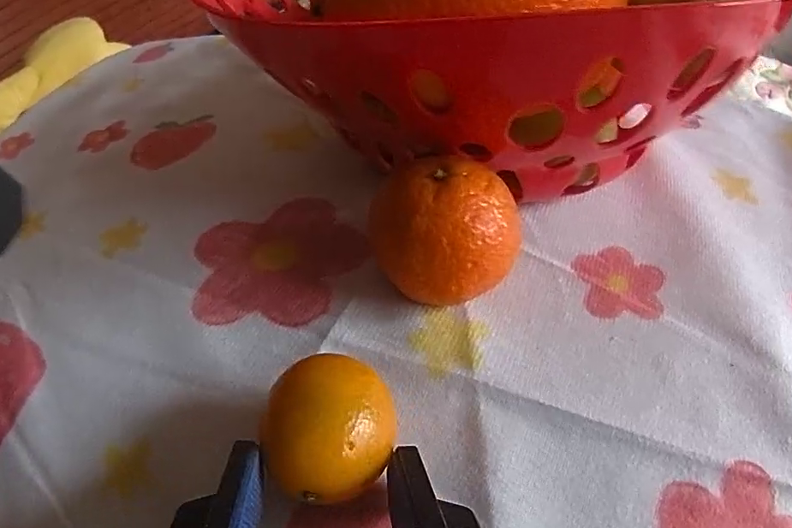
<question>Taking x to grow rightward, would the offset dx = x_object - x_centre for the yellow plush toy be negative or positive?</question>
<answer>Negative.</answer>
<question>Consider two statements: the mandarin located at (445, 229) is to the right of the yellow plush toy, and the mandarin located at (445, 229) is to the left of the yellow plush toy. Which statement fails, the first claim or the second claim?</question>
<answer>The second claim.</answer>
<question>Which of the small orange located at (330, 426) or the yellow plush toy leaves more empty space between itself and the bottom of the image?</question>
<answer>The yellow plush toy.</answer>
